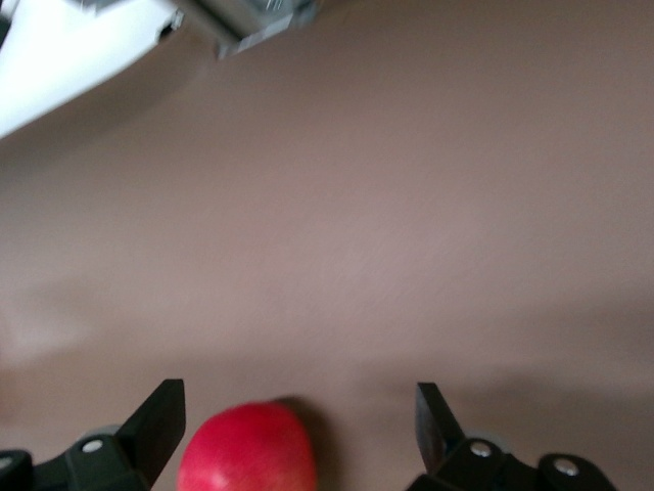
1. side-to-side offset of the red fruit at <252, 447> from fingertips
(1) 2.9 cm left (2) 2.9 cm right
1
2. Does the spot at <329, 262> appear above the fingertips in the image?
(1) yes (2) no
1
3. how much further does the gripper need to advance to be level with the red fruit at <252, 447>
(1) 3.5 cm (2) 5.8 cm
1
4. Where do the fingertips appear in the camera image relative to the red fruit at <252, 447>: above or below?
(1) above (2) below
1
